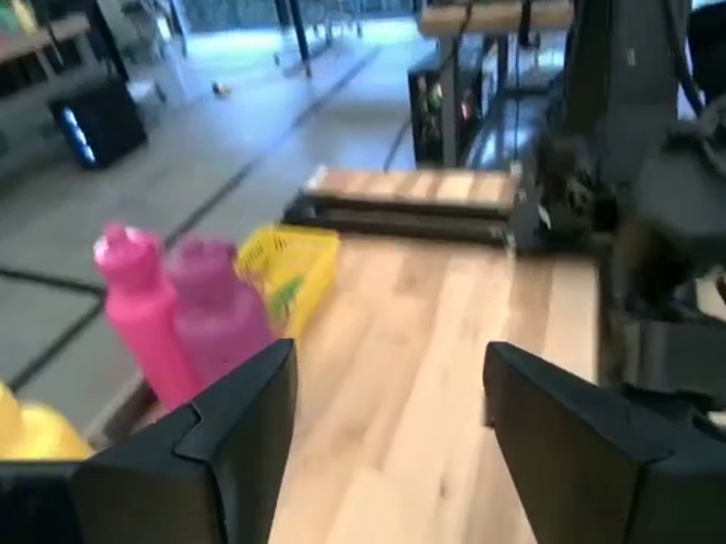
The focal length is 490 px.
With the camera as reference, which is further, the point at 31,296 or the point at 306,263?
the point at 31,296

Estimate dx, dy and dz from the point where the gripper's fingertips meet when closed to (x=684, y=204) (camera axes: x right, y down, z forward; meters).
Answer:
(0.148, -0.053, 0.129)

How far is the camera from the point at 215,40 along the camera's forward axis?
5.40m

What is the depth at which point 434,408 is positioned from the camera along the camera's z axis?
0.44 metres

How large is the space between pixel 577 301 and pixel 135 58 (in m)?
5.73

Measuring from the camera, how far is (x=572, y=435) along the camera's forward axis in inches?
2.84

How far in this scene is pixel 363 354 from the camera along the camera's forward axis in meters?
0.51

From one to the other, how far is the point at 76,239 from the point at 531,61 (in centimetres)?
290.5

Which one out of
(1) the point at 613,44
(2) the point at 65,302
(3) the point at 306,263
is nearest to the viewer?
(1) the point at 613,44

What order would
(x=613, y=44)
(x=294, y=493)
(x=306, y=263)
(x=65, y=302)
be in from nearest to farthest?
1. (x=613, y=44)
2. (x=294, y=493)
3. (x=306, y=263)
4. (x=65, y=302)

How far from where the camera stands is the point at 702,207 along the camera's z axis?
0.773 ft

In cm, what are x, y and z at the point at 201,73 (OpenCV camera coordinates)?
(-163.2, -201.2, 491.1)

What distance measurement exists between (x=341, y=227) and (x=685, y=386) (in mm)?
515

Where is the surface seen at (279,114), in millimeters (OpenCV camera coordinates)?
(-640, -1201, 3715)

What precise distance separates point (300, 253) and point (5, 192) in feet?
12.13

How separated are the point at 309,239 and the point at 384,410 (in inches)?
9.79

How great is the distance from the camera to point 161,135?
12.333 feet

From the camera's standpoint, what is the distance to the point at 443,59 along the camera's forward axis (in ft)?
5.87

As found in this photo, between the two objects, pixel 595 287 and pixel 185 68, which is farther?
pixel 185 68

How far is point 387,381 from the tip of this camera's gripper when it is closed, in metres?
0.38

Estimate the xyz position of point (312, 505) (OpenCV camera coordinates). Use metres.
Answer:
(-0.041, 0.187, 0.387)

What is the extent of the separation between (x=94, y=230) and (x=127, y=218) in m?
0.19

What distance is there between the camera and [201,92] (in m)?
4.46

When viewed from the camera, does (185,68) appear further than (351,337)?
Yes

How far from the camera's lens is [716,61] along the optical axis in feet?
6.62

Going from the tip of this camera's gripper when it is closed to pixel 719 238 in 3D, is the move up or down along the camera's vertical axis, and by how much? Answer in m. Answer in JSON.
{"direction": "up", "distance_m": 0.036}

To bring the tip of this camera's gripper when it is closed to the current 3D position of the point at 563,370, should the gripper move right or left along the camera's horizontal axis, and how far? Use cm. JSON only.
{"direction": "right", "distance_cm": 2.9}
